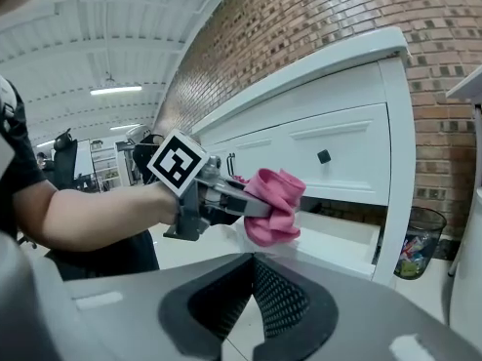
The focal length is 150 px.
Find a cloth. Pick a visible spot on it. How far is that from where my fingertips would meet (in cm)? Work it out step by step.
Where the fingertips would meet: pixel (244, 251), depth ≈ 10.7 cm
Cloth: pixel (273, 204), depth ≈ 20.9 cm
Forward = object depth - fingertip depth = 20.9 - 10.7 = 10.2 cm
Right of the fingertips ≈ 3.5 cm
Down from the fingertips ≈ -2.1 cm
Distance = sqrt(forward^2 + right^2 + down^2) = sqrt(10.2^2 + 3.5^2 + (-2.1)^2) = 11.0 cm
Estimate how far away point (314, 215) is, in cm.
45.7
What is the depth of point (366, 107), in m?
0.251
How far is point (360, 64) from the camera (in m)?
0.228
